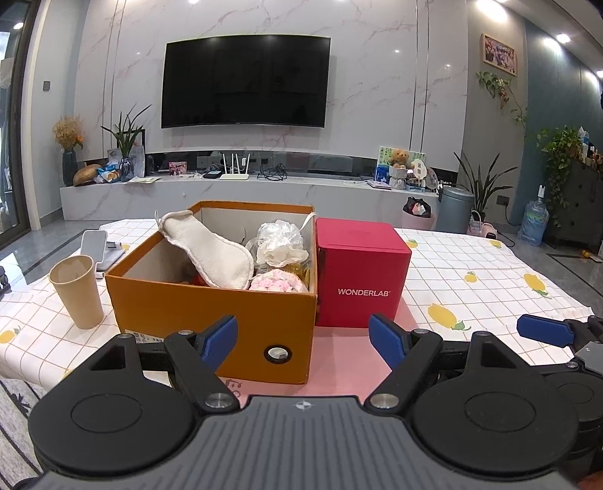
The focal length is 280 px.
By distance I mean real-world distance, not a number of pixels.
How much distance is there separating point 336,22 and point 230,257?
198.0 cm

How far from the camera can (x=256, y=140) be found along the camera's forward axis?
185.3cm

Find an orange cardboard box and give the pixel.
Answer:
[211, 313]

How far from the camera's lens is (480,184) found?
6.172ft

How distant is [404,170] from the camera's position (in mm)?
1806

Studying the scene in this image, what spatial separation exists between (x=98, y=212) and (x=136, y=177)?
43.0 cm

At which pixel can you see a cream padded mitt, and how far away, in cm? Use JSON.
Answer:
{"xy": [209, 251], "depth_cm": 37.4}

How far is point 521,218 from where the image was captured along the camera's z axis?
6.901 ft

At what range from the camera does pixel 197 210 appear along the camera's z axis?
0.47 meters

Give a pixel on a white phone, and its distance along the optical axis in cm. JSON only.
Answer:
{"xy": [94, 245], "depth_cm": 42.1}

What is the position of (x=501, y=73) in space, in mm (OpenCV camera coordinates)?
(1695, -1522, 1582)

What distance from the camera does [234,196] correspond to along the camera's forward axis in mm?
1769

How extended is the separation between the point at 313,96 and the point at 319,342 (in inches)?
68.58

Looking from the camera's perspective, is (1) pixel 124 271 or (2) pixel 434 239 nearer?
(1) pixel 124 271

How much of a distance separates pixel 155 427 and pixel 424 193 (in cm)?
207.8

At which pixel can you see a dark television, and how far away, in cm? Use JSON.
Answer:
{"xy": [245, 81], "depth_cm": 159.3}

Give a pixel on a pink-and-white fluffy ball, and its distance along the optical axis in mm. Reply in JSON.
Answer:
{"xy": [277, 283], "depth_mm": 329}

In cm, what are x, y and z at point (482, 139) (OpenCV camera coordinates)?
(148.4, -92.8, 184.0)

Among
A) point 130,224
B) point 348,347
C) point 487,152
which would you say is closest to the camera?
point 348,347

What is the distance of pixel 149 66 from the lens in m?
1.53

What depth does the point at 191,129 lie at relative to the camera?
1.79m

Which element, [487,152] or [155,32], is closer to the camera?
[155,32]

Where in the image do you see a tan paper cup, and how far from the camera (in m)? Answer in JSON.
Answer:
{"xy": [77, 290], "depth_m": 0.276}
